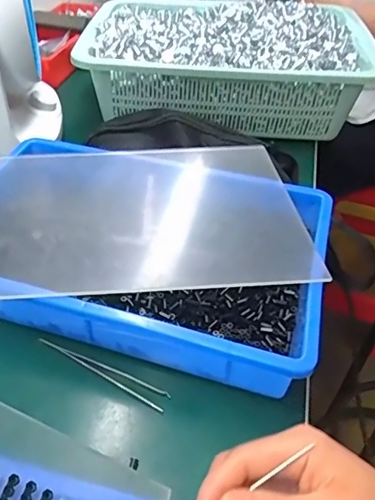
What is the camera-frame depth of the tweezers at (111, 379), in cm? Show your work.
Opposite edges: (39, 339), (163, 413)
Actual size across the line of sight ~ 12.5 cm
Size in the image = sqrt((163 - 39)**2 + (413 - 339)**2) = 144 px
Focal length ~ 480 px
Depth = focal length * actual size / size in the image = 480 * 12.5 / 144 = 41.7 cm
